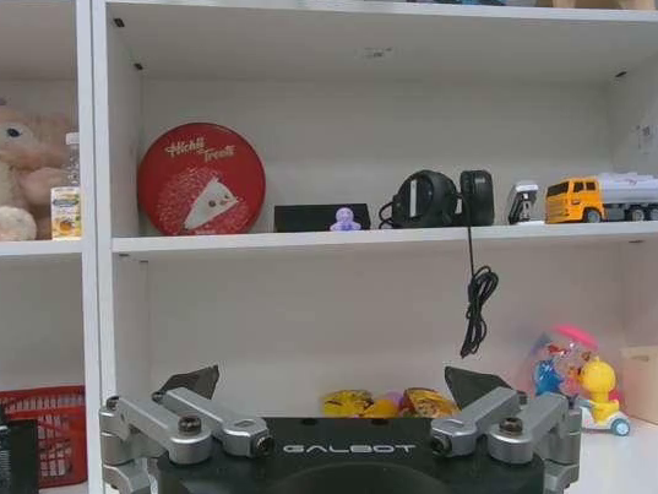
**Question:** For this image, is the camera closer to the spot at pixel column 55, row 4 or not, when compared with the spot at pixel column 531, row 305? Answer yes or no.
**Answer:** yes

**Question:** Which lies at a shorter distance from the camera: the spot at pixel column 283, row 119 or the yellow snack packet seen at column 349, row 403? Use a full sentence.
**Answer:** Depth-wise, of the spot at pixel column 283, row 119 and the yellow snack packet seen at column 349, row 403, the nearer is the yellow snack packet seen at column 349, row 403.

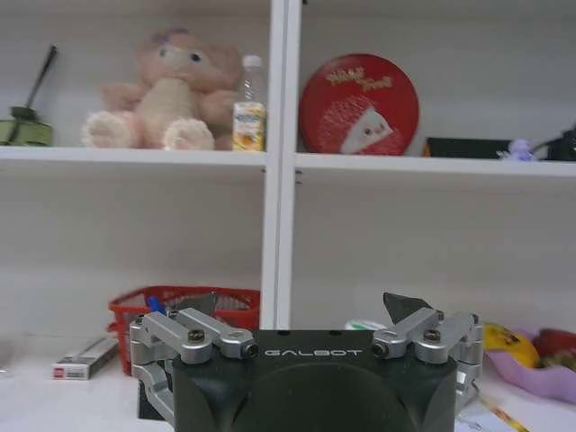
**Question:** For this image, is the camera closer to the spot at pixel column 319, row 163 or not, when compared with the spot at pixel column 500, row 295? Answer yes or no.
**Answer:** yes

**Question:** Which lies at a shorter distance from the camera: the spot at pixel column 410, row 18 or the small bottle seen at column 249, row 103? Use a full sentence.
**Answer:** Depth-wise, of the spot at pixel column 410, row 18 and the small bottle seen at column 249, row 103, the nearer is the small bottle seen at column 249, row 103.

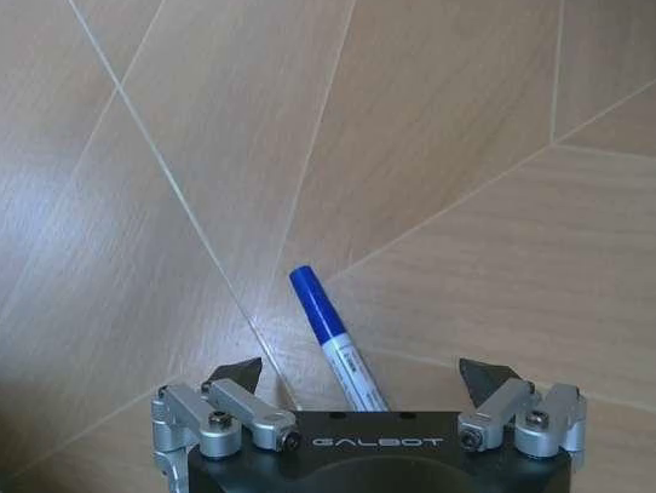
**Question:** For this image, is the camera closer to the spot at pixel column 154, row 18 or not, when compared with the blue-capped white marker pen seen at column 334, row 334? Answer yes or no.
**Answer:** no

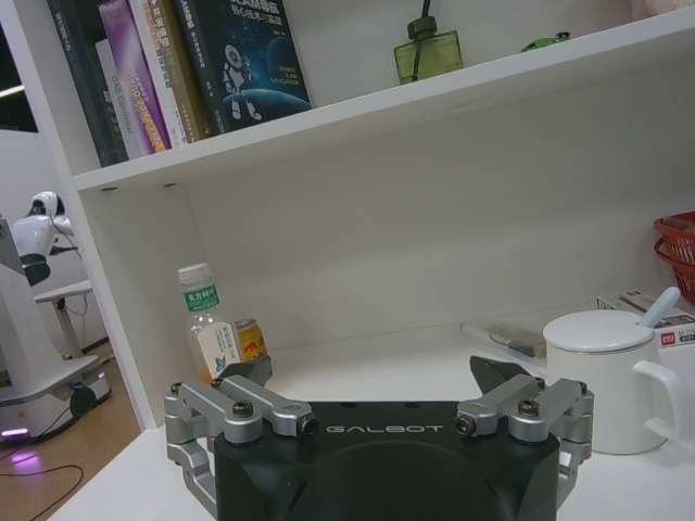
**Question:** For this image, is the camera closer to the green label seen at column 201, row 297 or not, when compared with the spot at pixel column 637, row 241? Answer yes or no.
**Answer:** yes

